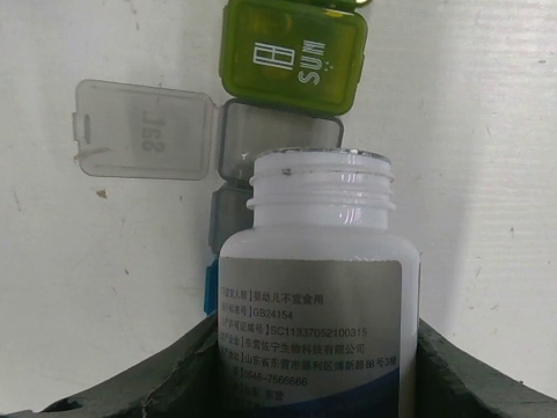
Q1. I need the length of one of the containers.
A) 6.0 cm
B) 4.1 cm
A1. B

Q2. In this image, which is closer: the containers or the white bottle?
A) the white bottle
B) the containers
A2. A

